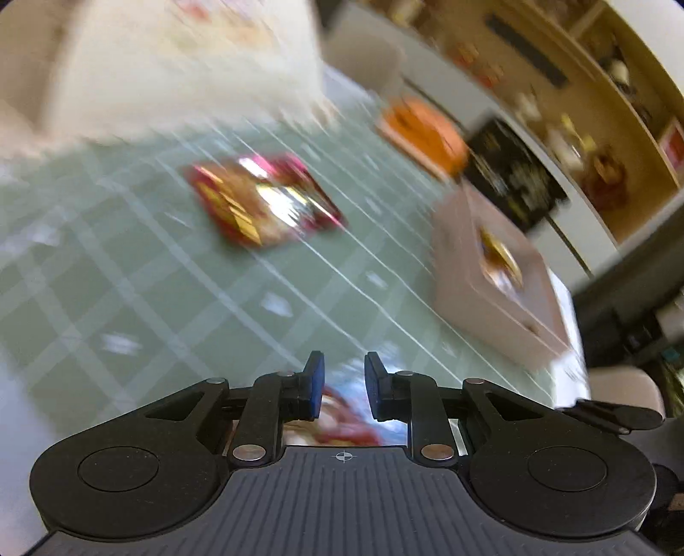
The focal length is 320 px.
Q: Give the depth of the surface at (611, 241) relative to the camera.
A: It's roughly 1070 millimeters from the lens.
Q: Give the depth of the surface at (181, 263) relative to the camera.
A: It's roughly 201 millimeters from the lens.
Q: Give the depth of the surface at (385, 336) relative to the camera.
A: It's roughly 268 millimeters from the lens.
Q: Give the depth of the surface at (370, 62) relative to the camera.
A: It's roughly 1076 millimeters from the lens.
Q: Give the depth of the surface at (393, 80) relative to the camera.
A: It's roughly 1088 millimeters from the lens.
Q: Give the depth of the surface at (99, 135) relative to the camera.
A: It's roughly 205 millimeters from the lens.
